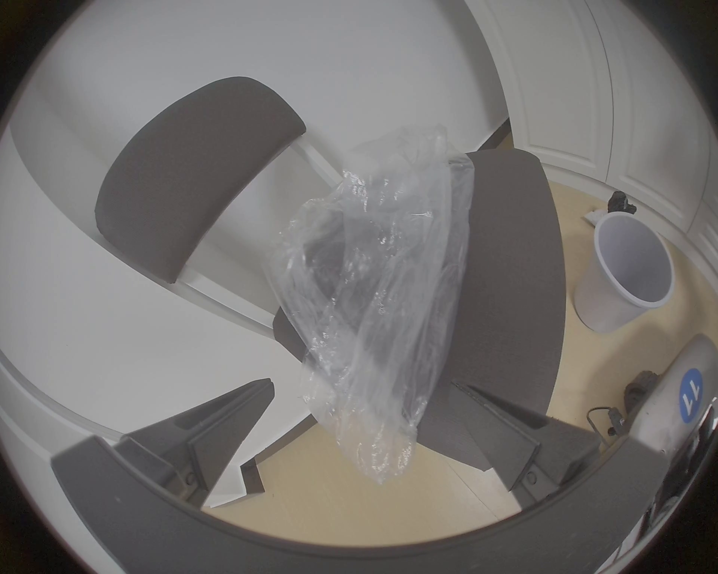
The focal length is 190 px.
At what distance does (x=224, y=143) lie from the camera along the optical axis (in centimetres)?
21.1

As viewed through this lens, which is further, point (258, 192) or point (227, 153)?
point (258, 192)

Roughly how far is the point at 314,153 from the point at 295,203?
0.170 meters

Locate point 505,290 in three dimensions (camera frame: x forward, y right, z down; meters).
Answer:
(0.139, 0.125, 0.002)

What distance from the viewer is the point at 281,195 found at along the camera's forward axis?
47.1 cm

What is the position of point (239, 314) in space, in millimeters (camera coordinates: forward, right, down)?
(298, -204, 47)

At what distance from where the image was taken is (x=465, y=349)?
13.5cm

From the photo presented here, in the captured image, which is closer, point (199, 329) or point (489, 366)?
point (489, 366)

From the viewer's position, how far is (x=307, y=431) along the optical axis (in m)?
0.649

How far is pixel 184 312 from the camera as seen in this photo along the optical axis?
24.4 cm

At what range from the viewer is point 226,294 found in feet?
0.892

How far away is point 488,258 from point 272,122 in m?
0.397

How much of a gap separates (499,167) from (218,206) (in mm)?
406

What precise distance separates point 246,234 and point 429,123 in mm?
738

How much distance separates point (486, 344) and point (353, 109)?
64.4 centimetres

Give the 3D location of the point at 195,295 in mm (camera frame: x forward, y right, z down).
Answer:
(246, -254, 13)

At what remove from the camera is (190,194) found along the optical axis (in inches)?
7.64

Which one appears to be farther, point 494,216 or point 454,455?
point 494,216

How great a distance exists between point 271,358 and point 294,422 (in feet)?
1.254

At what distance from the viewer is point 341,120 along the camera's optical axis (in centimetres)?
43.7

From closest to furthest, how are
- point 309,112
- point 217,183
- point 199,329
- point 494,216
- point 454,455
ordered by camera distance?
point 454,455, point 494,216, point 217,183, point 199,329, point 309,112

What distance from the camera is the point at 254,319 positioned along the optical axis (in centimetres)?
31.0

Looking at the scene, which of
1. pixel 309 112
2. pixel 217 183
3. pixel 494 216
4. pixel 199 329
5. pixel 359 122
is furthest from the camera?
pixel 359 122
